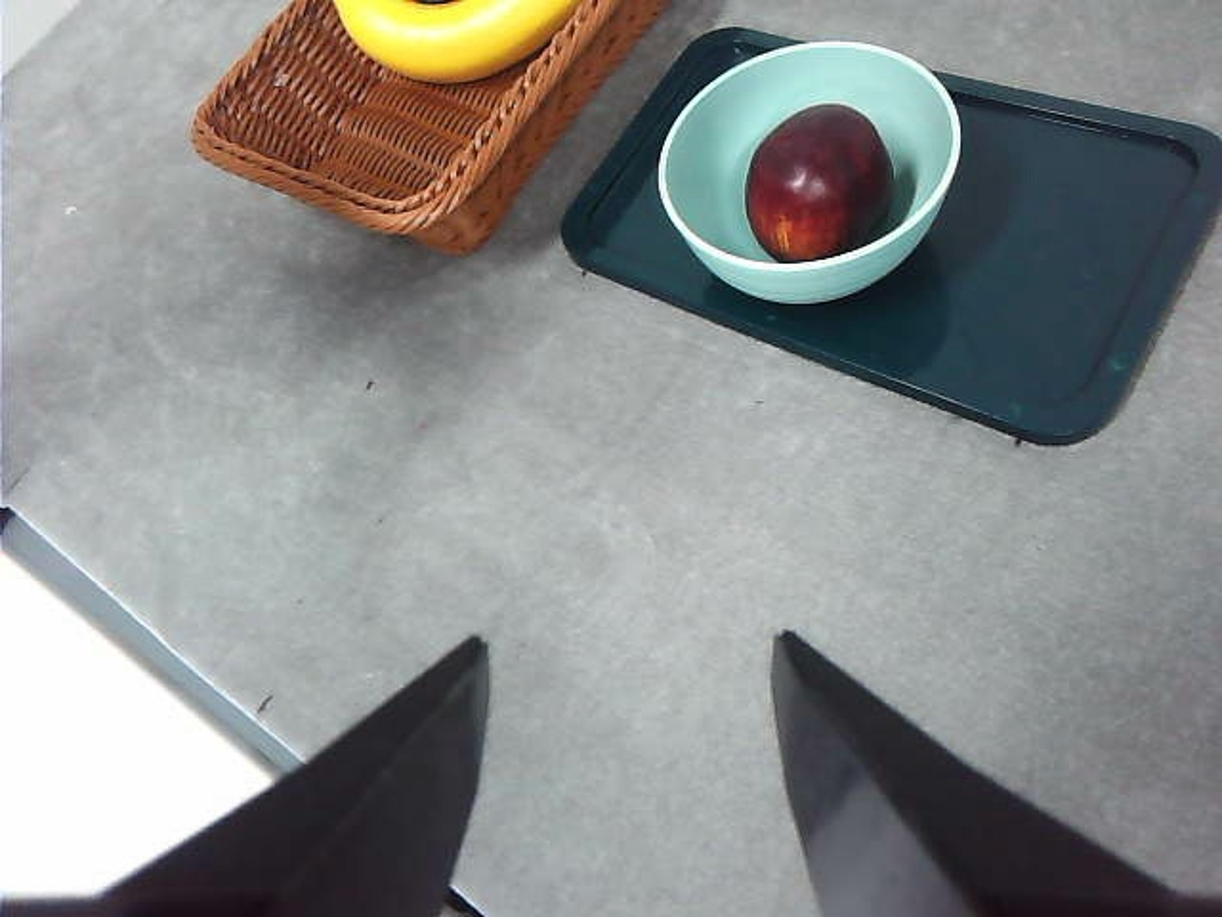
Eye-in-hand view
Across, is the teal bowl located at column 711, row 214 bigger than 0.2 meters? No
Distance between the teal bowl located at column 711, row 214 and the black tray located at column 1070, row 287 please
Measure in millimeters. 153 millimeters
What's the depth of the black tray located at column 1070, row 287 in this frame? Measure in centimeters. 35.6 centimeters
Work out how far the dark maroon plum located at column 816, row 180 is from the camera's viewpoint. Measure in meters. 0.346 meters
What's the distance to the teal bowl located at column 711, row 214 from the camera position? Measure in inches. 15.3 inches
